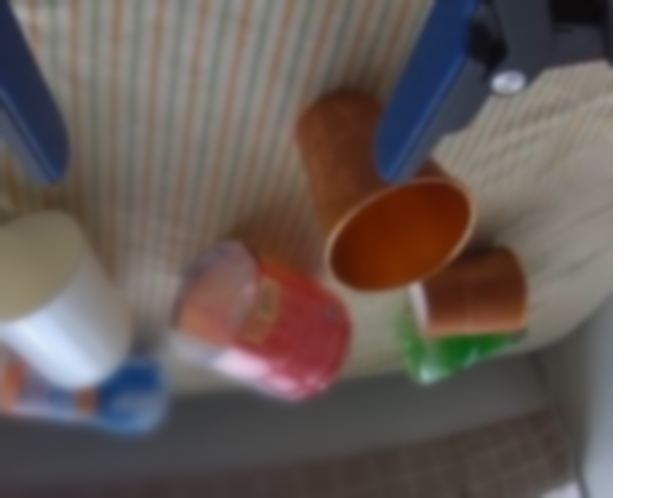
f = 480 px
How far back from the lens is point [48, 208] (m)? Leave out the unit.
0.235
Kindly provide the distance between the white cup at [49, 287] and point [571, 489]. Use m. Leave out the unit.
0.781
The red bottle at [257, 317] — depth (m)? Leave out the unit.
0.252
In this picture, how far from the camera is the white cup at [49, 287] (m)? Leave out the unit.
0.201
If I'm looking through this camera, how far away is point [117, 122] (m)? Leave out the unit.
0.213
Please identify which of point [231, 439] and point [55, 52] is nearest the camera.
point [55, 52]
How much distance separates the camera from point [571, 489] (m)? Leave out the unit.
0.610
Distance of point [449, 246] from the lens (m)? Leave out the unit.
0.224
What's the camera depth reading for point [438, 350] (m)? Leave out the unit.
0.382
